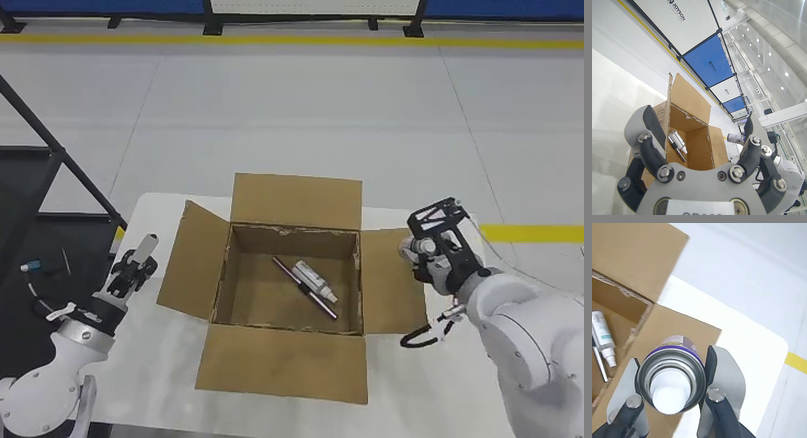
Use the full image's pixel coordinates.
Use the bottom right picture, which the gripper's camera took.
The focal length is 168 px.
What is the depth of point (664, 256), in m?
0.269
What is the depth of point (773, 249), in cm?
129.0
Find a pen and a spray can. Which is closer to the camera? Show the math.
Pen: pixel (596, 349), depth ≈ 39.5 cm
Spray can: pixel (670, 368), depth ≈ 9.6 cm
Depths: 9.6 < 39.5
Closer: spray can
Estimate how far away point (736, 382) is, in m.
0.096
